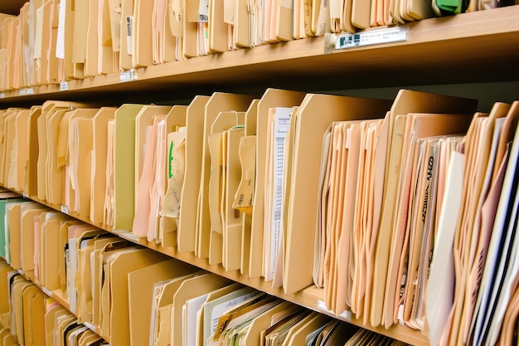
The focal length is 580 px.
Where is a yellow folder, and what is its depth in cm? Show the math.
Pixel: (260, 170)
Endpoints: (250, 276), (275, 89)
Span in the image = sqrt((275 - 250)**2 + (276 - 89)**2) = 189 px
Real span ~ 26.5 cm
Depth = focal length * real span / span in the image = 580 * 26.5 / 189 = 81.3 cm
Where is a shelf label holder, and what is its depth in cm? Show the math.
Pixel: (365, 38)
Endpoints: (324, 44), (408, 32)
Span in the image = sqrt((408 - 324)**2 + (44 - 32)**2) = 85 px
Real span ~ 10.0 cm
Depth = focal length * real span / span in the image = 580 * 10.0 / 85 = 68.2 cm
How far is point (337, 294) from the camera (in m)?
0.732
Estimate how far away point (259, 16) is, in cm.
81.0
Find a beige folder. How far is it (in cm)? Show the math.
Pixel: (389, 189)
Endpoints: (371, 322), (427, 95)
Span in the image = sqrt((427 - 371)**2 + (322 - 95)**2) = 234 px
Real span ~ 28.1 cm
Depth = focal length * real span / span in the image = 580 * 28.1 / 234 = 69.6 cm
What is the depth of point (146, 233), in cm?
105.2
